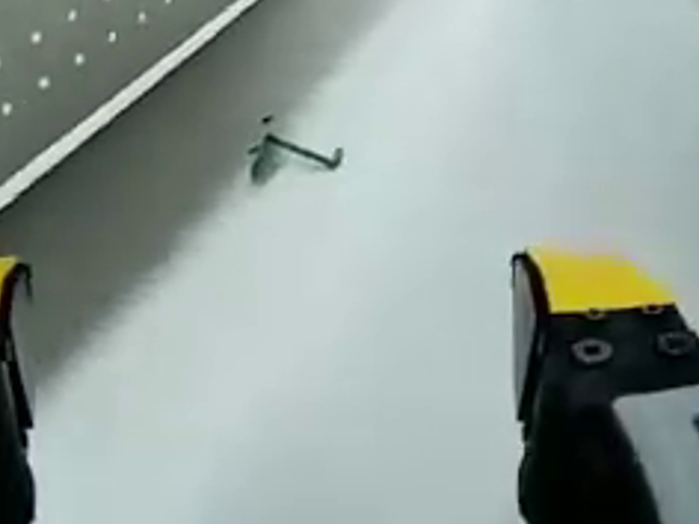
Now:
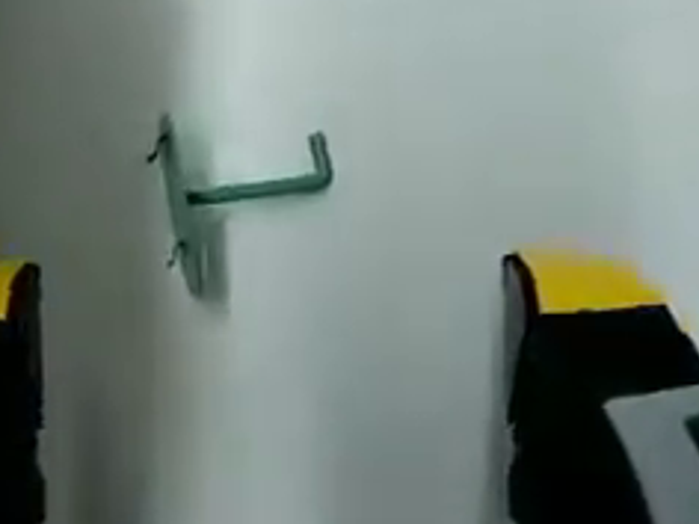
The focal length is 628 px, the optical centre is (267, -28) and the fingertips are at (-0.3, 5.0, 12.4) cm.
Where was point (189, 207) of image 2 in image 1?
[268, 141]
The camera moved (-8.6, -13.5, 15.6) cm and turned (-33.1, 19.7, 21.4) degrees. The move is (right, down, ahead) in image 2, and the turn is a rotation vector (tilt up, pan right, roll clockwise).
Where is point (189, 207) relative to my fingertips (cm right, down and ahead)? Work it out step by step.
Same point in image 1: (268, 141)
Lens distortion: small
With the camera's turn undone = (268, 141) rotated by (33.1, -19.7, -21.4) degrees = (36, -197)
Disparity in y = -197 - 207 = -404 px
Pixels from centre = -197 - (-28) = -169 px
Depth = (focal length × move down - pixels from centre × move ahead) / disparity = (628 × (-13.5) - (-169) × 15.6) / (-404) = (-8478 - (-2636.4)) / (-404) = -5841.6 / (-404) = 14.5 cm
Right of the camera ≈ -1.9 cm
Down from the camera ≈ 5.7 cm
Offset = (right, down, depth) - fingertips = (-1.9, 5.7, 14.5) - (-0.3, 5.0, 12.4) = (-1.6, 0.7, 2.1) cm
Would the fingertips close on that exact spot? no
